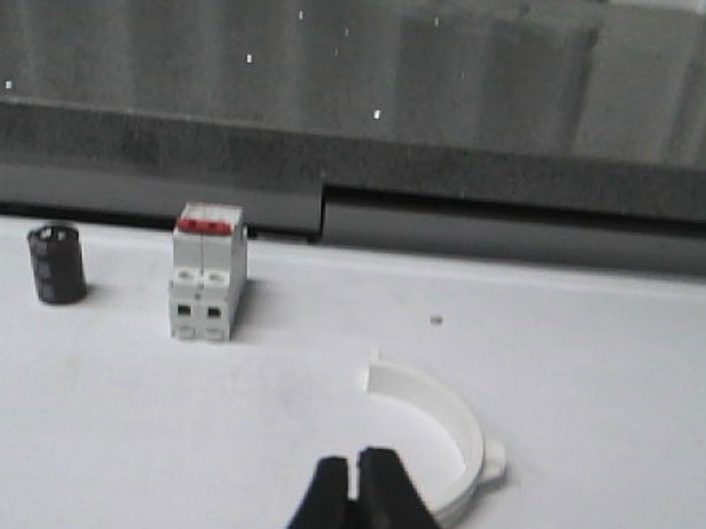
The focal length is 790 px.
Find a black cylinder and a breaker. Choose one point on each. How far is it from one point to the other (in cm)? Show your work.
Black cylinder: pixel (56, 254), depth ~ 47.9 cm
Breaker: pixel (209, 236), depth ~ 46.5 cm
Difference across the image ~ 9.5 cm
Depth difference = 47.9 - 46.5 = 1.4 cm
Straight-line distance = sqrt(difference across the image**2 + depth difference**2) = sqrt(9.5**2 + 1.4**2) = 9.6 cm
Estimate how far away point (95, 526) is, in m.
0.361
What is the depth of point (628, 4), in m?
1.052
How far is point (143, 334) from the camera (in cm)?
48.7
